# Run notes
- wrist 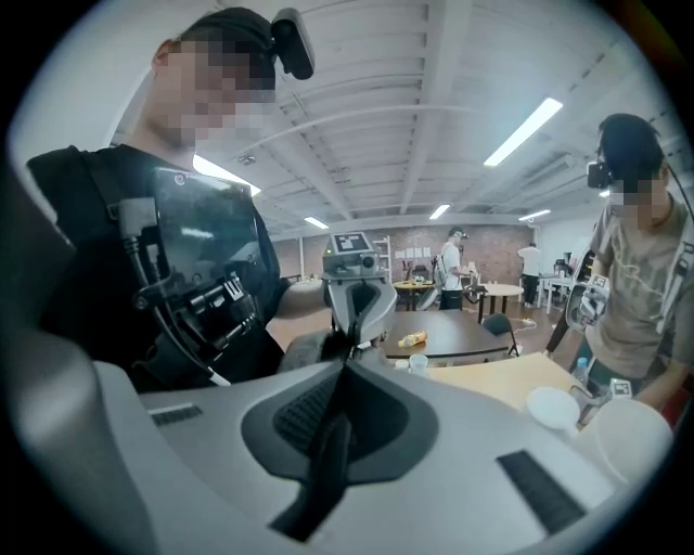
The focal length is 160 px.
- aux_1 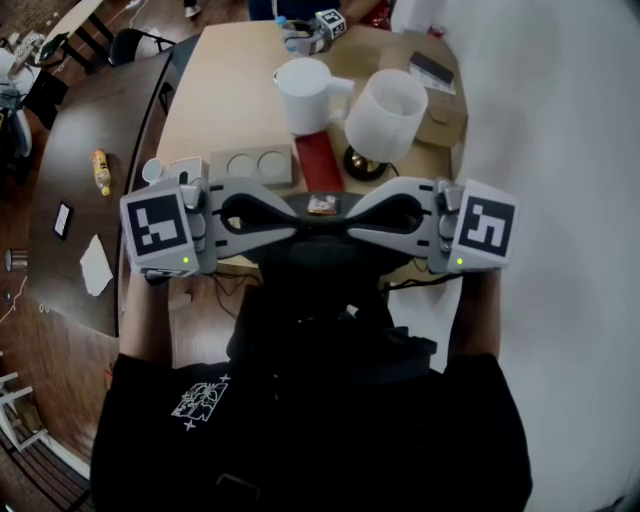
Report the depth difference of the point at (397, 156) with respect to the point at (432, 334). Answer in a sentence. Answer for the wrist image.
From the viewpoint, the point at (397, 156) is farther than the point at (432, 334) by approximately 1.35 m.

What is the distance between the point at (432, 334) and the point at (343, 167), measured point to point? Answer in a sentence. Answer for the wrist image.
The direct distance between the point at (432, 334) and the point at (343, 167) works out to 3.01 m.

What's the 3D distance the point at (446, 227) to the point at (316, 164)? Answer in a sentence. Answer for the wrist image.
The point at (446, 227) and the point at (316, 164) sit about 3.79 m from each other.

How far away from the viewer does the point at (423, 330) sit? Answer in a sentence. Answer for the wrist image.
From where the picture was taken, the point at (423, 330) is about 1.12 m away.

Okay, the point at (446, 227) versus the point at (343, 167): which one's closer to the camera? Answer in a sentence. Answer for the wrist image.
Looking at the point at (446, 227) and the point at (343, 167), the camera sits closer to the point at (343, 167).

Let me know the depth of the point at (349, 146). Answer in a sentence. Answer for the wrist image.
The camera sees the point at (349, 146) at a depth of 2.15 m.

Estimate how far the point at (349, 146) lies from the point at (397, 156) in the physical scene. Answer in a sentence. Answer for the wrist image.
Measured in 3D, the distance from the point at (397, 156) to the point at (349, 146) is 0.86 m.

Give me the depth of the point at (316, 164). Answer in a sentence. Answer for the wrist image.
Seen from the camera, the point at (316, 164) lies at a depth of 2.37 m.

